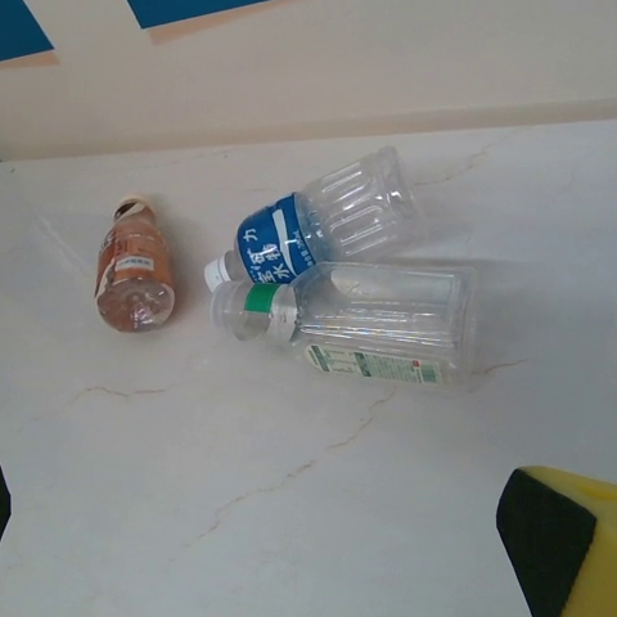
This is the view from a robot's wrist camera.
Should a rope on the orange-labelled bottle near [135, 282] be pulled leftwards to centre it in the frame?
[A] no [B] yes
[A] no
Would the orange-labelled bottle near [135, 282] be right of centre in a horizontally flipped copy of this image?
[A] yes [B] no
[A] yes
